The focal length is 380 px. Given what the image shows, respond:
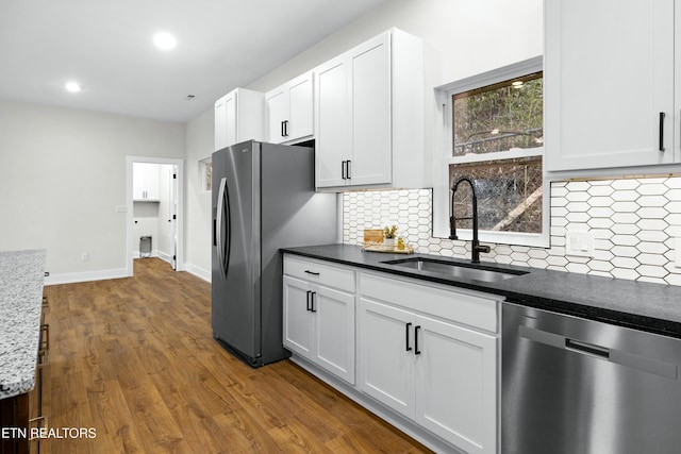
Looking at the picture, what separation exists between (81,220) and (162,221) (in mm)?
2588

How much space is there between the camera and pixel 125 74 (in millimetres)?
4543

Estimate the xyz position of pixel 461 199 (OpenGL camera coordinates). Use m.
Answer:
(0.82, 0.19, -2.58)

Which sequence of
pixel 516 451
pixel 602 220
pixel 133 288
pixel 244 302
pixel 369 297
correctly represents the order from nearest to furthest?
pixel 516 451
pixel 602 220
pixel 369 297
pixel 244 302
pixel 133 288

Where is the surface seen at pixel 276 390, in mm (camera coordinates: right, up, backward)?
(-436, -1109, -2561)

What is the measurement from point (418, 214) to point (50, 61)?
14.2ft

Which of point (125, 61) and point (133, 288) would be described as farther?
point (133, 288)

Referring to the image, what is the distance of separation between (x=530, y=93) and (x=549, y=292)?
131 centimetres

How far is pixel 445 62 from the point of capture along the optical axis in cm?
251

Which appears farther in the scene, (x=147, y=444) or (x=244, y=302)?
(x=244, y=302)

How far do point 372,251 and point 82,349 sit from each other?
2694 millimetres

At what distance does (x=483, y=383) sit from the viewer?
162 centimetres

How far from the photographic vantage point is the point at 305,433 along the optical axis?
208 centimetres

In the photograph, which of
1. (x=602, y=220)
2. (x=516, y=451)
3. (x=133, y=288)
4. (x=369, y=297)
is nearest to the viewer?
(x=516, y=451)

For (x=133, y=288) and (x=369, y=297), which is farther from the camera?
(x=133, y=288)

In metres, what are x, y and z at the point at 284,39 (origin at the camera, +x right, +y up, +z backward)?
(-0.54, 1.81, -3.65)

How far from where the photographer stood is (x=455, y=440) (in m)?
1.74

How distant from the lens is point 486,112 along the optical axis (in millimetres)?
2412

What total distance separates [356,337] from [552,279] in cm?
113

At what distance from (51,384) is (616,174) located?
140 inches

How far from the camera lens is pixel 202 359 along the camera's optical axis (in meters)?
3.08

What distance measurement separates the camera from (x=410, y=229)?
9.04 feet

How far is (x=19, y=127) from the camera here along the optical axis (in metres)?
5.64
